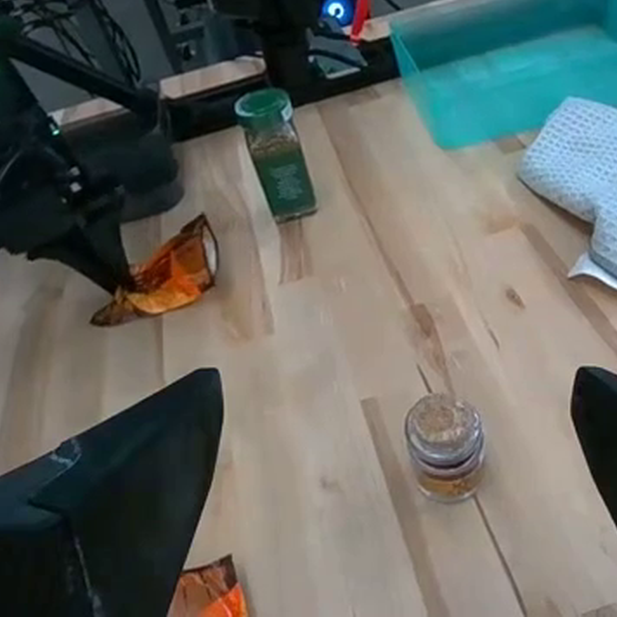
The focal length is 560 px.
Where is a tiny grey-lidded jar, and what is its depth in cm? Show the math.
Position in the image: (442, 427)
Edges: (408, 448), (484, 448)
Apparent size = 484 − 408 = 76 px
True size ≈ 3.9 cm
Distance = focal length × true size ÷ apparent size = 560 × 3.9 ÷ 76 = 28.7 cm
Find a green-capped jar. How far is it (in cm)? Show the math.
Position in the image: (262, 108)
Edges: (257, 90), (299, 215)
Apparent size = √((299 − 257)² + (215 − 90)²) = 132 px
True size ≈ 11.0 cm
Distance = focal length × true size ÷ apparent size = 560 × 11.0 ÷ 132 = 46.7 cm
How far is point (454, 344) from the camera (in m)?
0.39
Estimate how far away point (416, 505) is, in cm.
31.8
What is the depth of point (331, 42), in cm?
65.8
